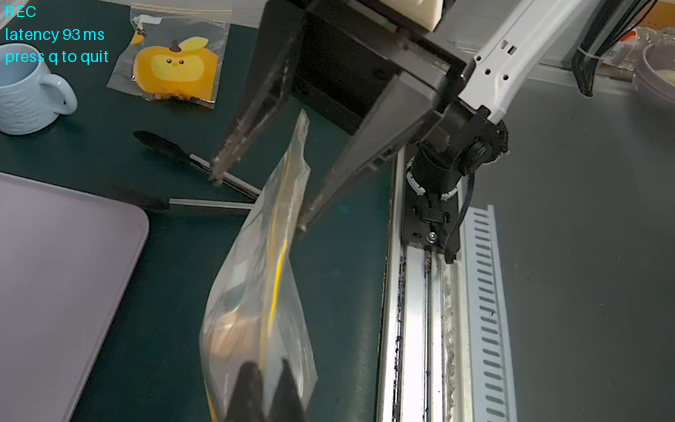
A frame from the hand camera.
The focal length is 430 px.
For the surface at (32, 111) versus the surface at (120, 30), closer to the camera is the surface at (32, 111).
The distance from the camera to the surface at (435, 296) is 54.5 centimeters.
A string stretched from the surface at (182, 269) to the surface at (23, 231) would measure 20.7 centimeters.
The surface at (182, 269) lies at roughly 49.6 centimeters from the camera.
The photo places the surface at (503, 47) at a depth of 49.2 centimeters.
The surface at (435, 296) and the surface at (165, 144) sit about 38.7 centimeters from each other.
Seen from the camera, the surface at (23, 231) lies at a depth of 47.9 centimeters.
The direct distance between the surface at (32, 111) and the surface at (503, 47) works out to 60.9 centimeters.
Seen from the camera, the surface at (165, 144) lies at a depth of 55.6 centimeters.
